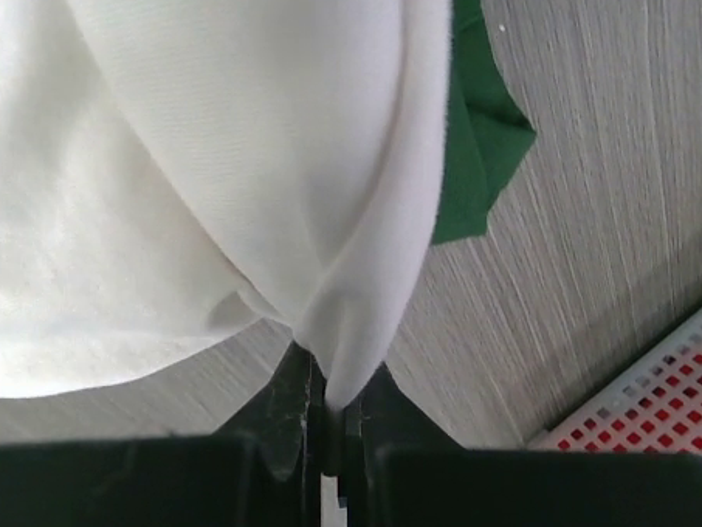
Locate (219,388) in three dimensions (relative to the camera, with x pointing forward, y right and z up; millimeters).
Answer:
(259, -56, -53)

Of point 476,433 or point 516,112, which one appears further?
point 476,433

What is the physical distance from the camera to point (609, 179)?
0.297 meters

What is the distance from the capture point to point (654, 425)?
1.118 feet

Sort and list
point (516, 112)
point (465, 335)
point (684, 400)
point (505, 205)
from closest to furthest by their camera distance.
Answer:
point (516, 112)
point (505, 205)
point (465, 335)
point (684, 400)

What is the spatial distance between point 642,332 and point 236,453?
39.8 cm

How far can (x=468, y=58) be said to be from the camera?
0.227m

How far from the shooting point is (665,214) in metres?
0.331

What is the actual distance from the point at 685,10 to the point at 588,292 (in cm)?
14.7

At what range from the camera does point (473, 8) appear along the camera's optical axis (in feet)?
0.714

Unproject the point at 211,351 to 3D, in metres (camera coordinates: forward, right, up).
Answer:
(0.247, -0.057, -0.036)

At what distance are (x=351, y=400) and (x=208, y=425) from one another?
18.8cm

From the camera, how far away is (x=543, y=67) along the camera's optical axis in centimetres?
24.5

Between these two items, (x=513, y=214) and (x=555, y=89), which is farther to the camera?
(x=513, y=214)

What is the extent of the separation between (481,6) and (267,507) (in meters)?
0.213

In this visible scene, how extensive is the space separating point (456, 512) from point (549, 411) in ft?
1.253

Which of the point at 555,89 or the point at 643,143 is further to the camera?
the point at 643,143

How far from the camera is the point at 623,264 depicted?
13.30 inches

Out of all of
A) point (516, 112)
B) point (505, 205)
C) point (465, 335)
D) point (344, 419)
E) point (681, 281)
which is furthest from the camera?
point (681, 281)

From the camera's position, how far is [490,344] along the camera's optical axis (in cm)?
32.4

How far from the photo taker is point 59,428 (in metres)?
0.235

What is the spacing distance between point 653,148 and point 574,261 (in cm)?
6.7

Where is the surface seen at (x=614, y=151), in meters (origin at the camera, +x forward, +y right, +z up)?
(0.288, 0.125, 0.053)
